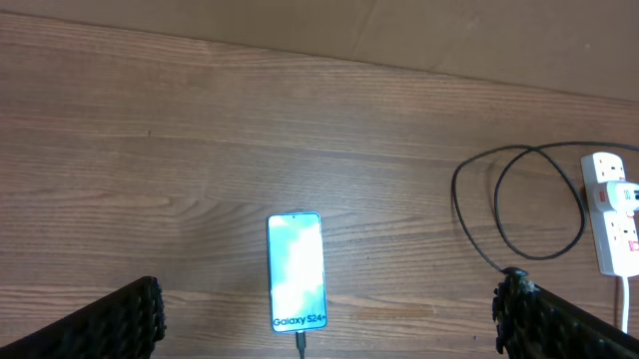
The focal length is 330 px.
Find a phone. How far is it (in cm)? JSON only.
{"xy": [294, 228], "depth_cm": 46.4}
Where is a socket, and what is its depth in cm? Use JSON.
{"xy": [602, 165], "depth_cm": 55.9}
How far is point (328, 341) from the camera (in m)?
0.446
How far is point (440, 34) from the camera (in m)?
0.483
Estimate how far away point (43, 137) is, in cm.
44.4
